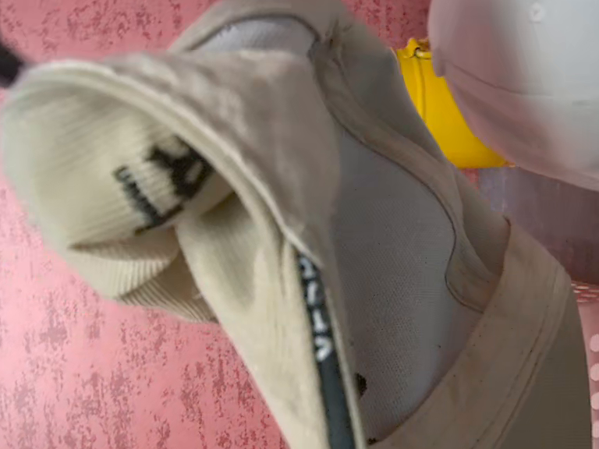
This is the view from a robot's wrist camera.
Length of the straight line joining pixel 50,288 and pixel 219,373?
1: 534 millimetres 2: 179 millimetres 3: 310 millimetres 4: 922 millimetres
2
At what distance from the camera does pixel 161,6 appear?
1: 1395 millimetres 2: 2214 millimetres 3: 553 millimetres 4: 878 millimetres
3
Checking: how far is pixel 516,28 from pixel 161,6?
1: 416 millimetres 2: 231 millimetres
1
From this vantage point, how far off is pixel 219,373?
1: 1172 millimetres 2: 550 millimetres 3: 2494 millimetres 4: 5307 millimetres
2
